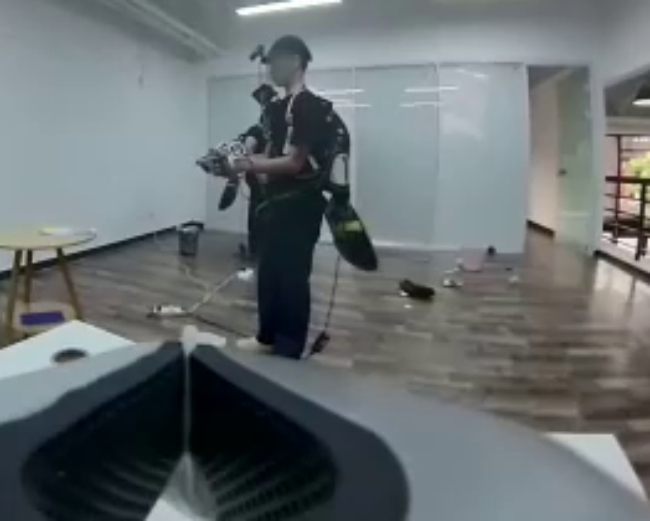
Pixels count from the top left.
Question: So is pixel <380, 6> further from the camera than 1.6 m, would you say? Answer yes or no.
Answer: Yes

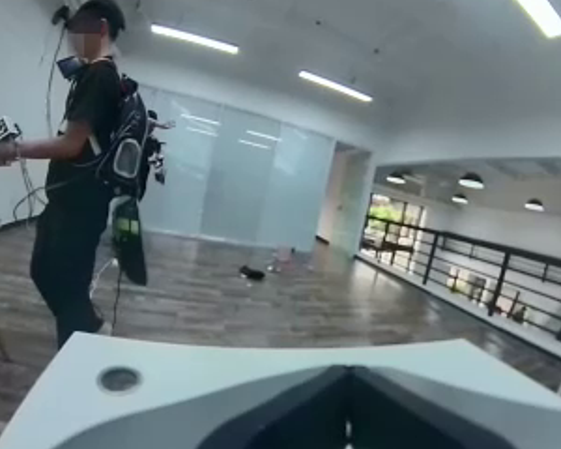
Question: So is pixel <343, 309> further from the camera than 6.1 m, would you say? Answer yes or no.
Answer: No

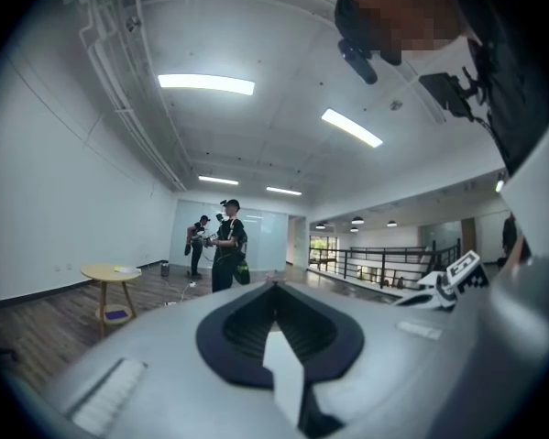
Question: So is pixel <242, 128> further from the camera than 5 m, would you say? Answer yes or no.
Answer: No

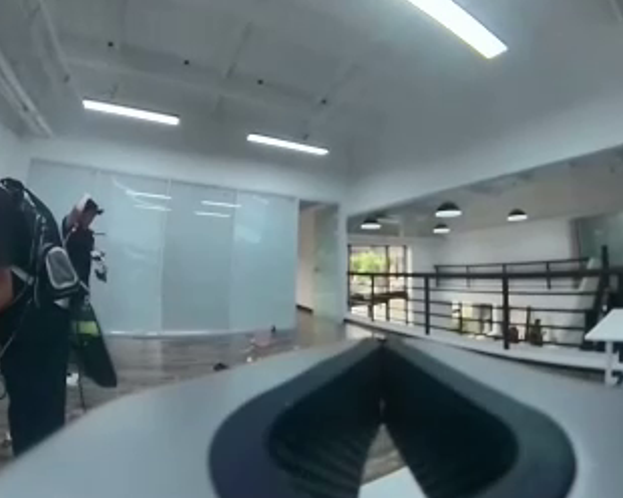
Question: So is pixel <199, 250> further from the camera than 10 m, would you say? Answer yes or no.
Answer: No

